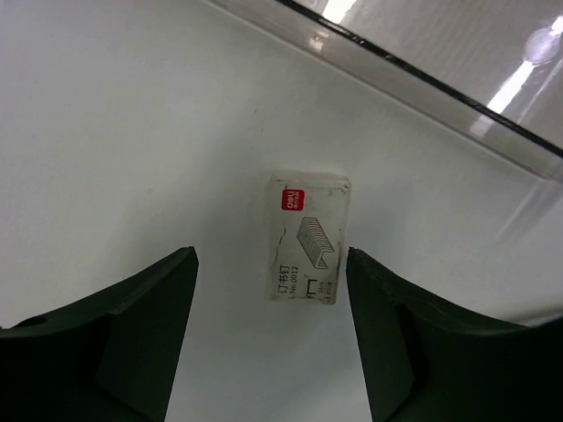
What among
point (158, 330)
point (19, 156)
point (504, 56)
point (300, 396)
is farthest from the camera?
point (300, 396)

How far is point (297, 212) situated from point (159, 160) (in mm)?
62

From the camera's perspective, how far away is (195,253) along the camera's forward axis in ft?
0.502

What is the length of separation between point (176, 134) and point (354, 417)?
0.166 metres

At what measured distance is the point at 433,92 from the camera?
0.136m

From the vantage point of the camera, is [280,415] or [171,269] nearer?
[171,269]

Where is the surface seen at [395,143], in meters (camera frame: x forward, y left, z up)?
(0.142, -0.046, 0.027)

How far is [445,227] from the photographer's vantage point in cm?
15.2

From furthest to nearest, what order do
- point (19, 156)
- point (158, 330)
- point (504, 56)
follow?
point (19, 156)
point (504, 56)
point (158, 330)

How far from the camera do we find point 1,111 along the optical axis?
0.483 feet

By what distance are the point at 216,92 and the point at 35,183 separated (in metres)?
0.091

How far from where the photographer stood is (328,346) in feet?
0.567

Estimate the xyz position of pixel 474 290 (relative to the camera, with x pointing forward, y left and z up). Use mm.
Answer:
(160, -87, -36)

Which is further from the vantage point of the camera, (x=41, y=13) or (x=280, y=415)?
(x=280, y=415)

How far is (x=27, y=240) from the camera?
164mm

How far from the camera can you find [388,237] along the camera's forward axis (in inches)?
6.08

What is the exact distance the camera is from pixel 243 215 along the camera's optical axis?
0.155 metres

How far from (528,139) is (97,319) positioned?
0.522 feet

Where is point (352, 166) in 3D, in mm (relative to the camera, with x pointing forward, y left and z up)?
(146, -29, 18)

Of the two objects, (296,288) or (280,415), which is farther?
(280,415)

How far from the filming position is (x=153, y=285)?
10.4 cm

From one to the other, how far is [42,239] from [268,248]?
10.7cm

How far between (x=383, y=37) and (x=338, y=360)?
14.5cm
